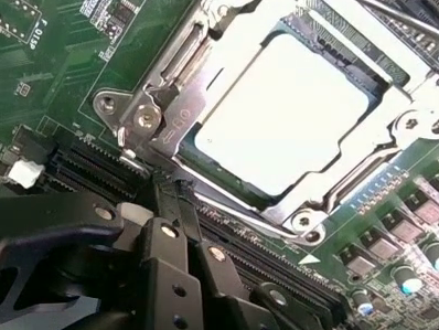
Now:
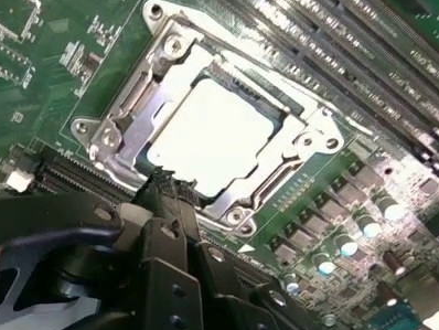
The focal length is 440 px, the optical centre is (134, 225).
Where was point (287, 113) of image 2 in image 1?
[388, 83]
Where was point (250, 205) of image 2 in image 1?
[323, 207]
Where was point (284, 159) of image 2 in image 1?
[375, 147]
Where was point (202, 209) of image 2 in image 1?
[261, 211]
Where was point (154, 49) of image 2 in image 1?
out of view
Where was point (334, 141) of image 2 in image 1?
out of view
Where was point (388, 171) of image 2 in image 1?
out of view
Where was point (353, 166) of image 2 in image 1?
out of view
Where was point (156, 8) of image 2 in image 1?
out of view
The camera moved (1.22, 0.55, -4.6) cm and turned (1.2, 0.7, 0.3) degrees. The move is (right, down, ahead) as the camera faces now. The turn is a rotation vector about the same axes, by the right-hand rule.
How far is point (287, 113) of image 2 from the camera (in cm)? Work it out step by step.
In image 1: (388, 83)
Lens distortion: small
With the camera's turn undone = (388, 83) rotated by (-1.2, -0.7, -0.3) degrees = (379, 93)
Disparity in x = 379 − 287 = 92 px
Pixels from centre = 379 − 134 = 245 px
Depth = (focal length × move right − pixels from centre × move ahead) / disparity = (440 × 1.22 − 245 × (-4.6)) / 92 = (536.8 − (-1127)) / 92 = 1663.8 / 92 = 18.1 cm
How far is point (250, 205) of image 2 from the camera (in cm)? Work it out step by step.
In image 1: (323, 207)
Lens distortion: small
With the camera's turn undone = (323, 207) rotated by (-1.2, -0.7, -0.3) degrees = (316, 215)
Disparity in x = 316 − 250 = 66 px
Pixels from centre = 316 − 134 = 182 px
Depth = (focal length × move right − pixels from centre × move ahead) / disparity = (440 × 1.22 − 182 × (-4.6)) / 66 = (536.8 − (-837.2)) / 66 = 1374 / 66 = 20.8 cm
